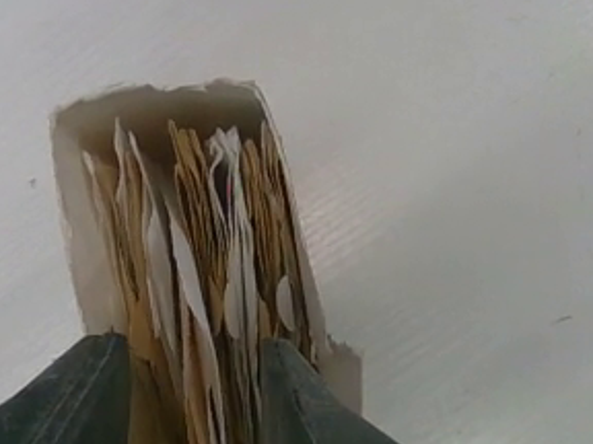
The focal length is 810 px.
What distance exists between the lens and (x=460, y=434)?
32.1cm

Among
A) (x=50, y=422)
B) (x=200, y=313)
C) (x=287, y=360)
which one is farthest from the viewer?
(x=200, y=313)

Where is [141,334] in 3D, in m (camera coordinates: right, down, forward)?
(-0.041, 0.029, 0.206)

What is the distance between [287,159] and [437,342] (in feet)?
0.311

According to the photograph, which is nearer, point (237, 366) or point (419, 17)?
point (237, 366)

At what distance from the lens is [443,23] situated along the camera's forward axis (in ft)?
1.103

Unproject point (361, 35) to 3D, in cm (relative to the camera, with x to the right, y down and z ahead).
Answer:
(2.6, -7.5, 33.6)

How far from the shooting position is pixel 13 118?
331 mm

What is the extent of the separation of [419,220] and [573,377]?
0.281 ft

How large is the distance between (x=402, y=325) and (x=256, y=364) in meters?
0.132

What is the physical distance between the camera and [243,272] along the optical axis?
0.204 meters

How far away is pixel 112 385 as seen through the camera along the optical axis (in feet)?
0.391

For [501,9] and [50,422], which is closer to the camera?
[50,422]

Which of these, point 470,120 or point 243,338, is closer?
point 243,338

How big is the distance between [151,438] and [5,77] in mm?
203

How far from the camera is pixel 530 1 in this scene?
33.7 centimetres

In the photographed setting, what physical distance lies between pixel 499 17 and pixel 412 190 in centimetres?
7.8

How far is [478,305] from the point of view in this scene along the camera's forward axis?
0.326m

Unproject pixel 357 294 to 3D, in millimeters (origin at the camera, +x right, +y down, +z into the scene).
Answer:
(24, 30, 326)

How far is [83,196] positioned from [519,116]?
19.7cm

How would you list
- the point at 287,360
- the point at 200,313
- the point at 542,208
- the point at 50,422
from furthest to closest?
the point at 542,208 > the point at 200,313 > the point at 287,360 > the point at 50,422

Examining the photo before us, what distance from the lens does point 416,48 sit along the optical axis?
0.335 metres

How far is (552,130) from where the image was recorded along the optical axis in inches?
13.09
